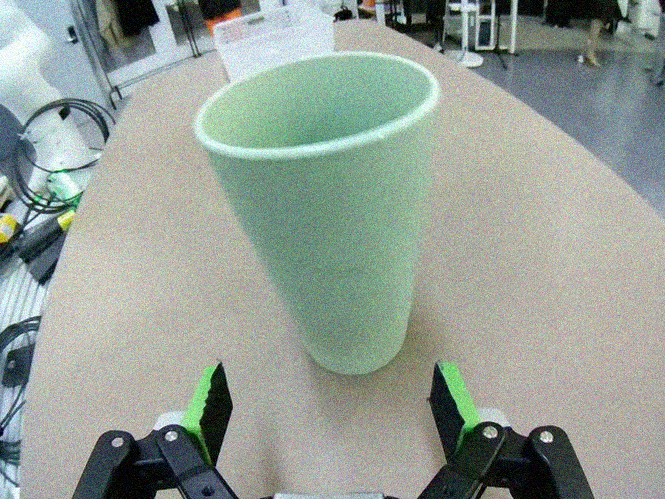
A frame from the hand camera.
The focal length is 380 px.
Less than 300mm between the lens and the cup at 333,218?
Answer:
Yep.
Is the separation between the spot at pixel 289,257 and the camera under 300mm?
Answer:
Yep.
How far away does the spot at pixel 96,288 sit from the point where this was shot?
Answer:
301mm.
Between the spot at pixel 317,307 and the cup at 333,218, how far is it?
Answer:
54mm.
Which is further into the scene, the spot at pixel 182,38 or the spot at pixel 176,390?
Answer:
The spot at pixel 182,38.
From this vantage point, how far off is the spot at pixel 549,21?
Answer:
3518mm.
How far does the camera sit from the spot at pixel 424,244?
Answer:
280mm.
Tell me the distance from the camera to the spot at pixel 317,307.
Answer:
158mm.
